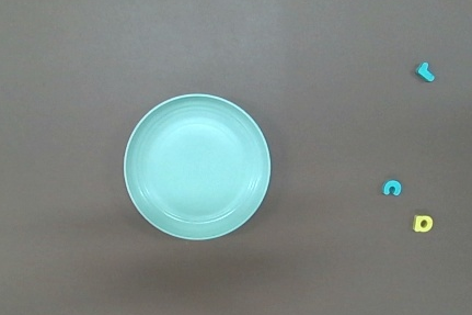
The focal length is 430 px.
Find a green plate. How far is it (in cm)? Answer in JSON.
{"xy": [197, 167], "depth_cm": 58.6}
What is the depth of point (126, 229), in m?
0.613
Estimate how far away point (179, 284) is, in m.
0.631
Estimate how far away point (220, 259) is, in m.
0.623
